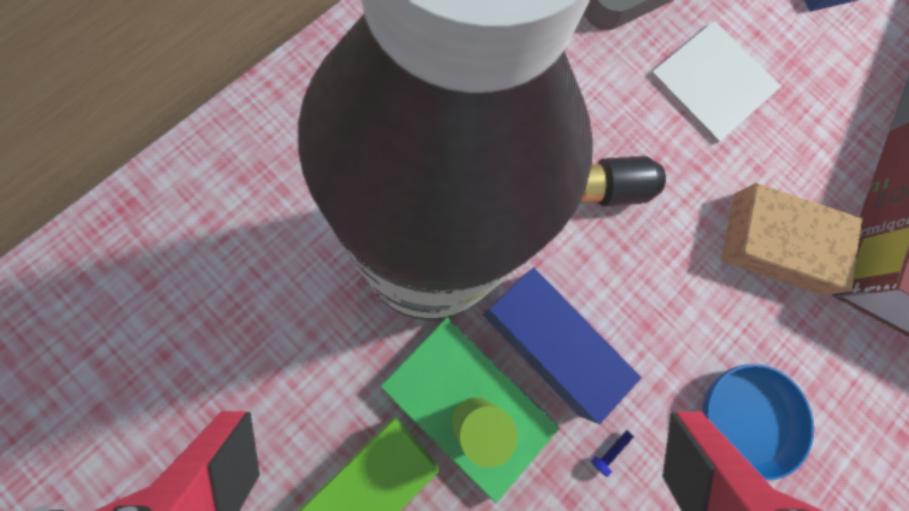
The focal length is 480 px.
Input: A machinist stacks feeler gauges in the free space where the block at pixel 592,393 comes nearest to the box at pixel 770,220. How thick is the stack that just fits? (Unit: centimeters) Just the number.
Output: 8
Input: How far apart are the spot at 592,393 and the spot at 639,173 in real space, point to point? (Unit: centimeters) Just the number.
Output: 10
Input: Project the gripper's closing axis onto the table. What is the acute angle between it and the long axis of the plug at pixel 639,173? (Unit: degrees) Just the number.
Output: 6
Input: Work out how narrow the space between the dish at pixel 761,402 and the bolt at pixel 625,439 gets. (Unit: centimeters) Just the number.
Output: 3
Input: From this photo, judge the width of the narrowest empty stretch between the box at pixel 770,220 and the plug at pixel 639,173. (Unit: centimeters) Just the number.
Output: 4
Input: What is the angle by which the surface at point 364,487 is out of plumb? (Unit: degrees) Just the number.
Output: 90
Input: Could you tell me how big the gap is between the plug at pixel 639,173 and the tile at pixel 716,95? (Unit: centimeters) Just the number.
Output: 4
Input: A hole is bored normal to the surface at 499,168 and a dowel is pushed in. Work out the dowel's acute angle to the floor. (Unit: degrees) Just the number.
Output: 29
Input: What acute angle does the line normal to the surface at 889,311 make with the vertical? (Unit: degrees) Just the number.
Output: 89
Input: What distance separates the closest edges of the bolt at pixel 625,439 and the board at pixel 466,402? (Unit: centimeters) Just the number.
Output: 2
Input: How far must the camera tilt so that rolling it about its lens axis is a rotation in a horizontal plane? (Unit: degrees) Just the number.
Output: 12
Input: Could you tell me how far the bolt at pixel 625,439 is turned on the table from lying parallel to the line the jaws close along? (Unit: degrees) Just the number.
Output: 44
